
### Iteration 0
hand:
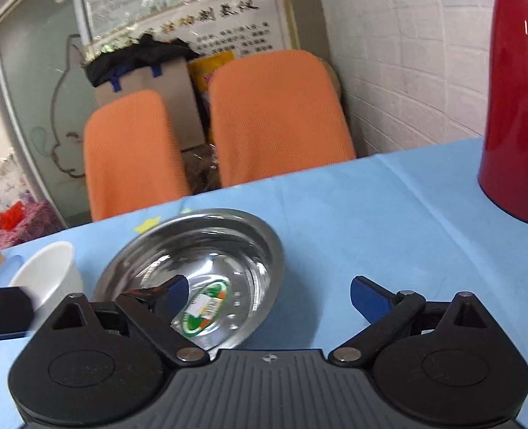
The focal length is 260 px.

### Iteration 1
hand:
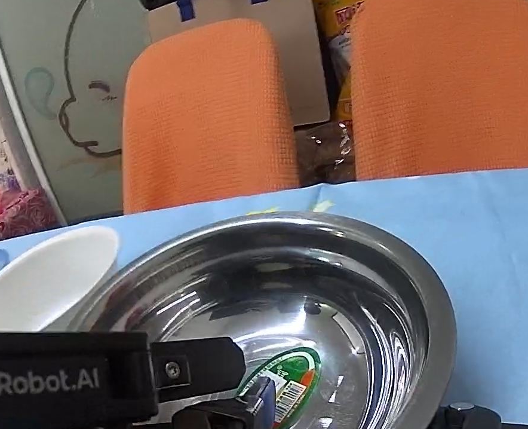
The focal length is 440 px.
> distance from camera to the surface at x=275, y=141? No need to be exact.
roughly 0.72m
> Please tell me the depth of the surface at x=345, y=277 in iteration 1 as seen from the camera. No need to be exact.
roughly 0.15m
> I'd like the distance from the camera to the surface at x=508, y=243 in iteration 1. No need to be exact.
roughly 0.22m
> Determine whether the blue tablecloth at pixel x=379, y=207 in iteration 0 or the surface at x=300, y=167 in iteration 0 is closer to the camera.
the blue tablecloth at pixel x=379, y=207 in iteration 0
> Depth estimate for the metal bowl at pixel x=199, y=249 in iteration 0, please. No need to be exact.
roughly 0.20m
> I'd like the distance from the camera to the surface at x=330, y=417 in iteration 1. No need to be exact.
roughly 0.13m
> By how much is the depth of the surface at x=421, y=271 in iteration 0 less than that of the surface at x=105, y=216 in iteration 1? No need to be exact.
1.49m
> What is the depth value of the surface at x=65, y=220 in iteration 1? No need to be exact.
roughly 1.72m
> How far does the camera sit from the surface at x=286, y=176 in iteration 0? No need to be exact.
roughly 0.32m
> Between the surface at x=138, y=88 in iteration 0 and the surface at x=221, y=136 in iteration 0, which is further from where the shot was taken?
the surface at x=138, y=88 in iteration 0
